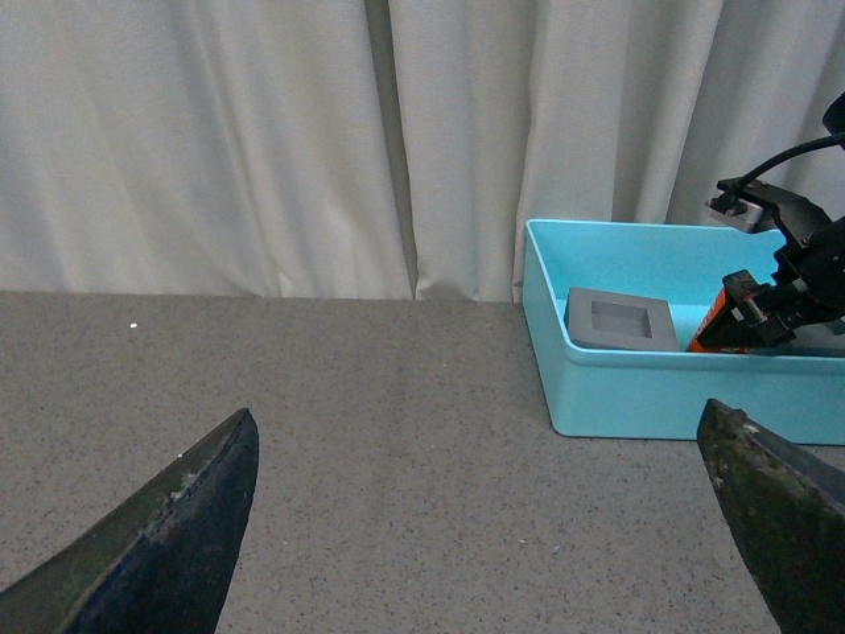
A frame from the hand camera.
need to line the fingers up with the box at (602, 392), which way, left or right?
right
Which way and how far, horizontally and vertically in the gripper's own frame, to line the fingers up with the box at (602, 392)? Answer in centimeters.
13.5 right and 19.1 down
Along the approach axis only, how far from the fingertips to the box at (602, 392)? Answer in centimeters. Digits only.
25.9
